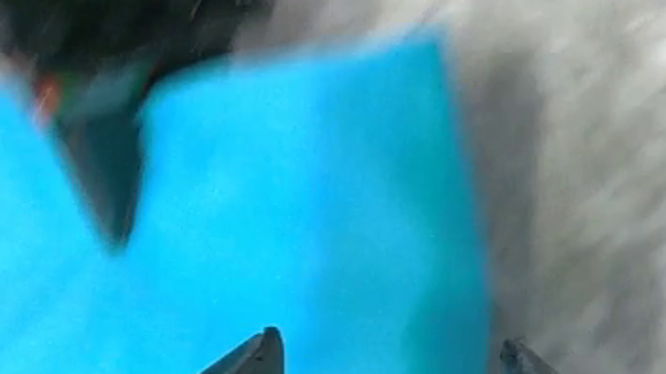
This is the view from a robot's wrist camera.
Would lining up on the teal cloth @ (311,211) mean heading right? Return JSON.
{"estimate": false}

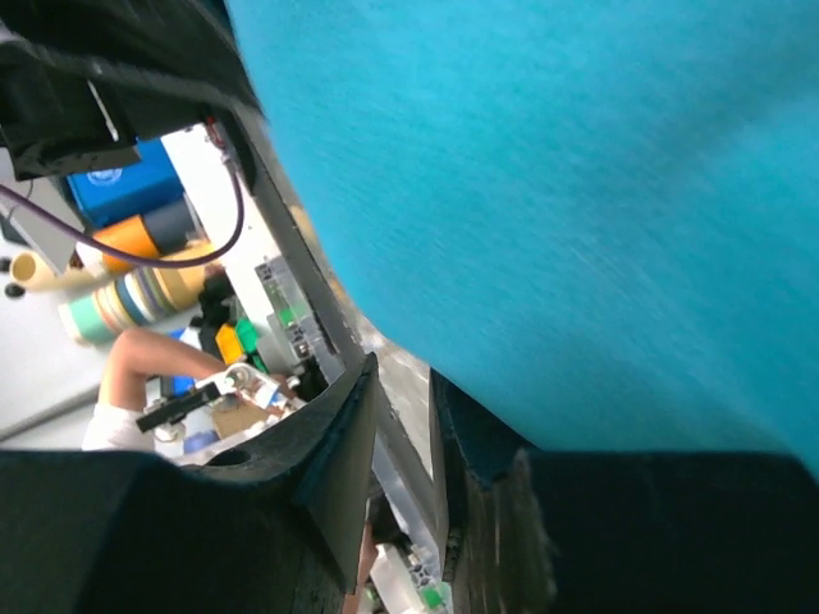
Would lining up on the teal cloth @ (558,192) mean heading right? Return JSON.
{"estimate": true}

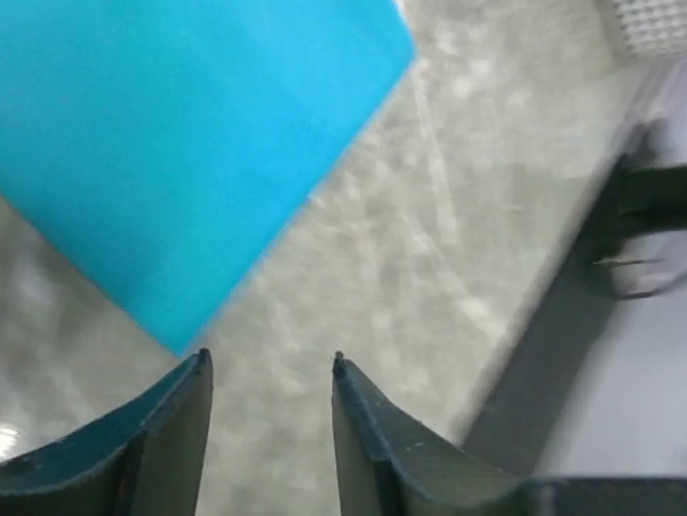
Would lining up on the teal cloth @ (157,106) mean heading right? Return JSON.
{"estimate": false}

